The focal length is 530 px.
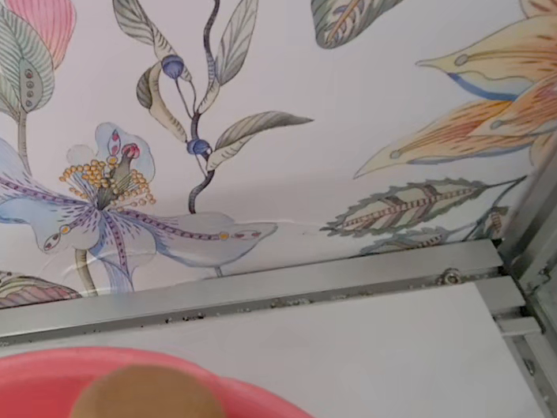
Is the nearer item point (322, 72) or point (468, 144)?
point (322, 72)

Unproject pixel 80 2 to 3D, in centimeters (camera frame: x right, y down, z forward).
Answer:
(-9.2, -8.9, 23.7)

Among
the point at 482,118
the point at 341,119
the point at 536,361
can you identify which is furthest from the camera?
the point at 536,361

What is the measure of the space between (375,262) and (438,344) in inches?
2.94

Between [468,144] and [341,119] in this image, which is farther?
[468,144]

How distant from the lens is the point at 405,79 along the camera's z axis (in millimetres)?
317

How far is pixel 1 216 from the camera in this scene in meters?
0.315

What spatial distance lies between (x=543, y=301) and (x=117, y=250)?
28.5 centimetres

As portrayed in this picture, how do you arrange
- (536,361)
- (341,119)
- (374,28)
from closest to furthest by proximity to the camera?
(374,28), (341,119), (536,361)

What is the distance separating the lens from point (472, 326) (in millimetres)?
360

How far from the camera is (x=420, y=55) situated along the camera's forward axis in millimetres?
308

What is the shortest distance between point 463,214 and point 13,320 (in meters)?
0.326

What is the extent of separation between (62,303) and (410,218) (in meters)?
0.254

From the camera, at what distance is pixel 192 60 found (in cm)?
27.4

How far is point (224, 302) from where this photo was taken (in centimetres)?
37.1

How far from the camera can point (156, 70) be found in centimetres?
27.2

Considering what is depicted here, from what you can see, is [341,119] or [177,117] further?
[341,119]

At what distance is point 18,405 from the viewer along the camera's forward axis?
13.6 cm

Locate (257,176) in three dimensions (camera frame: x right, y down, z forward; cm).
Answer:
(-1.6, -1.9, 34.6)

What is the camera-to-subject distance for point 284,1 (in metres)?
0.266

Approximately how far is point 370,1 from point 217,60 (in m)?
0.075

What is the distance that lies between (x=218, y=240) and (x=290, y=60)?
0.438ft

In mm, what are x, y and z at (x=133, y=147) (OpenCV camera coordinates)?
(-87, -34, 305)
